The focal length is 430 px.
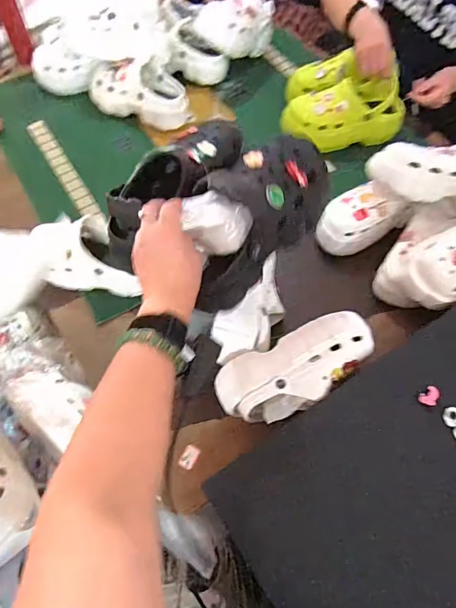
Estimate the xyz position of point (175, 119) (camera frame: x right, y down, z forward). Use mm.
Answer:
(-127, -439, 1070)

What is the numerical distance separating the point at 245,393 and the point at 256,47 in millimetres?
927

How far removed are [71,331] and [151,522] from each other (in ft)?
1.865

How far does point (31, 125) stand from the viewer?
1.081 meters

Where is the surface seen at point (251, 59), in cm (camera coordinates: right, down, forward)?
(6.0, -63.2, 118.1)

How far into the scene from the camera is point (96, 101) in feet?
3.575

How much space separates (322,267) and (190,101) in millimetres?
572

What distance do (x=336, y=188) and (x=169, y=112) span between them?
1.427ft

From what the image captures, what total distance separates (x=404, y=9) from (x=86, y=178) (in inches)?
34.01

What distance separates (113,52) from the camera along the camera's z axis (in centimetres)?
105.7

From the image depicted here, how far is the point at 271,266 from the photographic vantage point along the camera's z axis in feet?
2.638

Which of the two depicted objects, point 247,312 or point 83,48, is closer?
point 247,312

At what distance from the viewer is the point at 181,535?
710mm

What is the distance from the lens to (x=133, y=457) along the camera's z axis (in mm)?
313

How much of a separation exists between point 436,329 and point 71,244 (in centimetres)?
63.1

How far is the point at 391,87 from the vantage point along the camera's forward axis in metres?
0.968

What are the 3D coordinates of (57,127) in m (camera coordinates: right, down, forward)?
(-0.430, -0.442, 1.105)

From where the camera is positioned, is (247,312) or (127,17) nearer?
(247,312)

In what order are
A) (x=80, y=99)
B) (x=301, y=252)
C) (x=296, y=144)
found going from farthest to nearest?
(x=80, y=99)
(x=301, y=252)
(x=296, y=144)

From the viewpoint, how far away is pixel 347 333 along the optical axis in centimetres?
66.9

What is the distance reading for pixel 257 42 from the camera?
3.741 ft

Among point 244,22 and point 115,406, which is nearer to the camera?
point 115,406

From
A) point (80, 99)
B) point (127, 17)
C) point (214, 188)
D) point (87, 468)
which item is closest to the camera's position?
point (87, 468)
